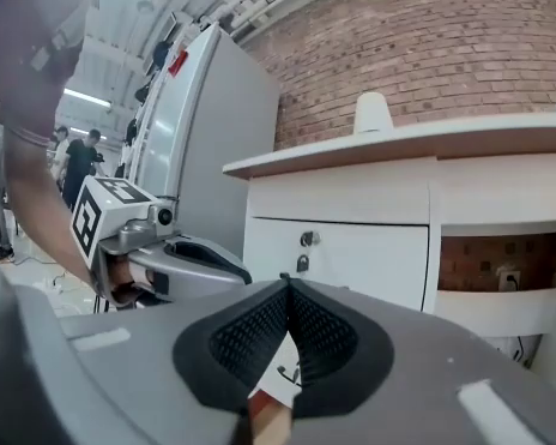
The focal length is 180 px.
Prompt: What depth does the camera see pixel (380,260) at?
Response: 20.5cm.

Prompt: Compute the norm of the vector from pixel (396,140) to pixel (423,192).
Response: 7.6cm.

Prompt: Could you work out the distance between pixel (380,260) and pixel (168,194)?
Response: 61.4cm.

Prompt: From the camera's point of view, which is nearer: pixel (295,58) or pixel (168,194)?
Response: Pixel (168,194).

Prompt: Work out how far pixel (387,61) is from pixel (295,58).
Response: 68.7cm.

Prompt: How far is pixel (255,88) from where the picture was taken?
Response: 80.9cm.

